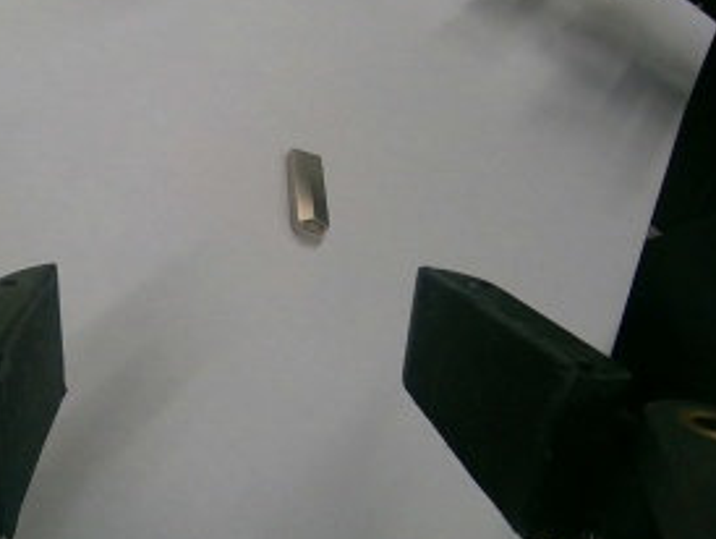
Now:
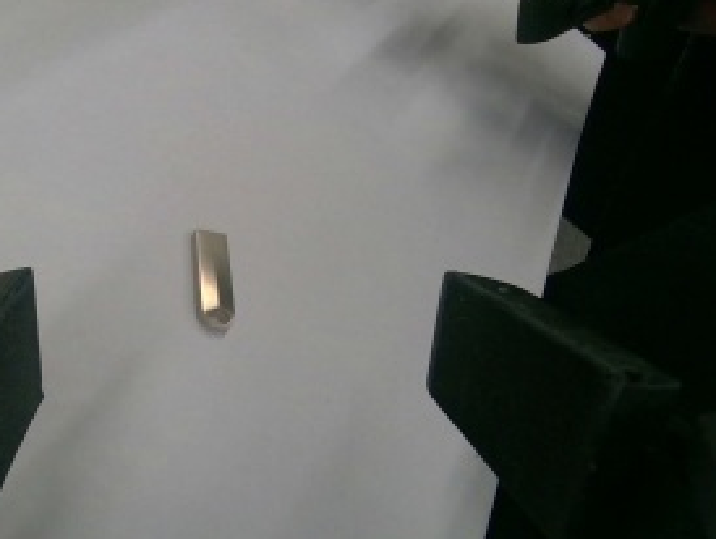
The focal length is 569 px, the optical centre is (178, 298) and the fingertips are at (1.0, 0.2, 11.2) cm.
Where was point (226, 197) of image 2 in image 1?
[320, 124]
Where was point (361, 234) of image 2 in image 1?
[451, 171]
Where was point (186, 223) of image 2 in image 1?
[282, 143]
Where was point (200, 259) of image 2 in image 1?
[294, 175]
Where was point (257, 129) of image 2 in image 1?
[351, 65]
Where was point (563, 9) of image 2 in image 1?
out of view
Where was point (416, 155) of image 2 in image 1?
[509, 104]
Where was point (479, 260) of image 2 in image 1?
[566, 213]
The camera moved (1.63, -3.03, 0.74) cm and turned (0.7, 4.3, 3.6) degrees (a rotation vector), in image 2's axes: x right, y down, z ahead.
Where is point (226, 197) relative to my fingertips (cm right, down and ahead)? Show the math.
In image 1: (320, 124)
Lens distortion: small
With the camera's turn undone = (320, 124) rotated by (-0.7, -4.3, -3.6) degrees = (264, 127)
Disparity in y = 127 - 197 = -70 px
Pixels from centre = 127 - 298 = -171 px
Depth = (focal length × move down - pixels from centre × move ahead) / disparity = (569 × (-3.03) - (-171) × 0.74) / (-70) = (-1724.07 - (-126.54)) / (-70) = -1597.53 / (-70) = 22.8 cm
Right of the camera = (x - centre x) × depth / focal length = (226 - 178) × 22.8 / 569 = 1.9 cm
Down from the camera = (y - centre y) × depth / focal length = (197 - 298) × 22.8 / 569 = -4.0 cm
Offset = (right, down, depth) - fingertips = (1.9, -4.0, 22.8) - (1.0, 0.2, 11.2) = (0.9, -4.2, 11.6) cm
Between the fingers? no
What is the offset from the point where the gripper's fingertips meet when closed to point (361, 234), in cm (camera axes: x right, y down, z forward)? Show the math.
In image 1: (451, 171)
Lens distortion: small
With the camera's turn undone = (451, 171) rotated by (-0.7, -4.3, -3.6) degrees = (392, 167)
Disparity in y = 167 - 234 = -67 px
Pixels from centre = 167 - 298 = -131 px
Depth = (focal length × move down - pixels from centre × move ahead) / disparity = (569 × (-3.03) - (-131) × 0.74) / (-67) = (-1724.07 - (-96.94)) / (-67) = -1627.13 / (-67) = 24.3 cm
Right of the camera = (x - centre x) × depth / focal length = (361 - 178) × 24.3 / 569 = 7.8 cm
Down from the camera = (y - centre y) × depth / focal length = (234 - 298) × 24.3 / 569 = -2.7 cm
Offset = (right, down, depth) - fingertips = (7.8, -2.7, 24.3) - (1.0, 0.2, 11.2) = (6.8, -2.9, 13.1) cm
Between the fingers? no
